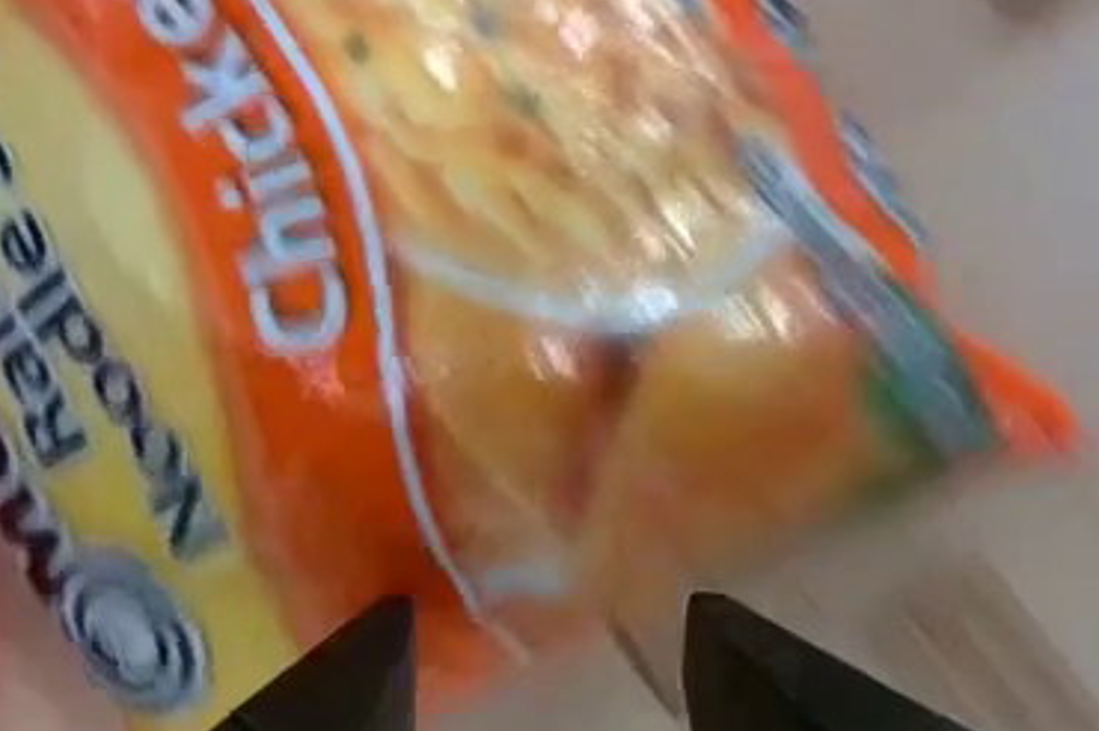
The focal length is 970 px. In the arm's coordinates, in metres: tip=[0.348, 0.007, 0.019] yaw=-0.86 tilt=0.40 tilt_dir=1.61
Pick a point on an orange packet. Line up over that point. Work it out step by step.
Orange packet: pixel (426, 307)
Spot straight below the gripper: (574, 646)
Offset right in the image ≈ -0.011 m
Offset up in the image ≈ 0.036 m
Image right, in the arm's axes = (cos(yaw), sin(yaw)) = (cos(-0.86), sin(-0.86)) = (0.652, -0.758)
Image up, in the arm's axes = (-sin(yaw), cos(yaw)) = (0.758, 0.652)
Move = offset right * image right + offset up * image up = -0.011 * (0.652, -0.758) + 0.036 * (0.758, 0.652) = (0.020, 0.032) m
Goal = tip + move = (0.348, 0.007) + (0.020, 0.032) = (0.368, 0.039) m
Length of the move = sqrt(0.020^2 + 0.032^2) = 0.038 m
Lined up before the move (within 0.02 m)? 0.038 >= 0.02, so no
